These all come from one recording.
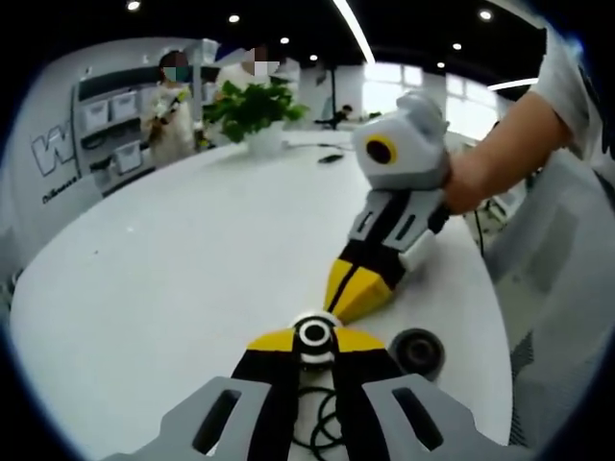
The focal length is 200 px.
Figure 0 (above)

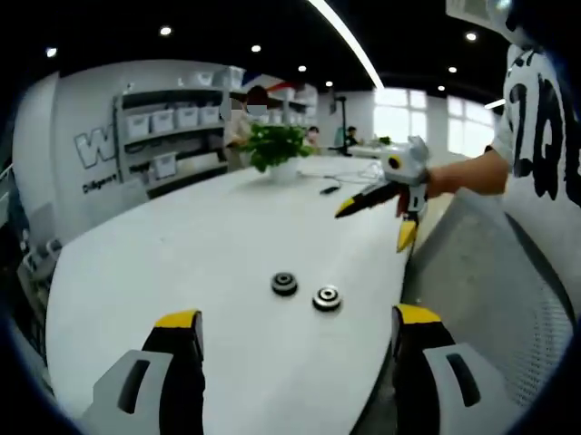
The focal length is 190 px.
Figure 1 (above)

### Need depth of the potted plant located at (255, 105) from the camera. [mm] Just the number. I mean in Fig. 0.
560

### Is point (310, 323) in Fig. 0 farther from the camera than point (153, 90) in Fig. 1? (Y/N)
N

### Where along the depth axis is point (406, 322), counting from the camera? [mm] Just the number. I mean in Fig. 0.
143

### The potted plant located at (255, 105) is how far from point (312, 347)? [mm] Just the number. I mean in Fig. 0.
700

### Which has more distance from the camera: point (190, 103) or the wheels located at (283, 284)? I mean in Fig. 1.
point (190, 103)

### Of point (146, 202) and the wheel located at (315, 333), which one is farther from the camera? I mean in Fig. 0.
point (146, 202)

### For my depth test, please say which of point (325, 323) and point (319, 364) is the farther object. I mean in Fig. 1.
point (325, 323)

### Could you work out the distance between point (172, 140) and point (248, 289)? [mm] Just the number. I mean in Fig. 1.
2720

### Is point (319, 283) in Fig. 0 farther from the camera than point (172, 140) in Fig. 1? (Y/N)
N

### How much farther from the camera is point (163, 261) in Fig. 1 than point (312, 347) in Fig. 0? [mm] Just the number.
266

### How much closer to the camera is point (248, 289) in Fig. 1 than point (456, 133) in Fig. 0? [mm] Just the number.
3022

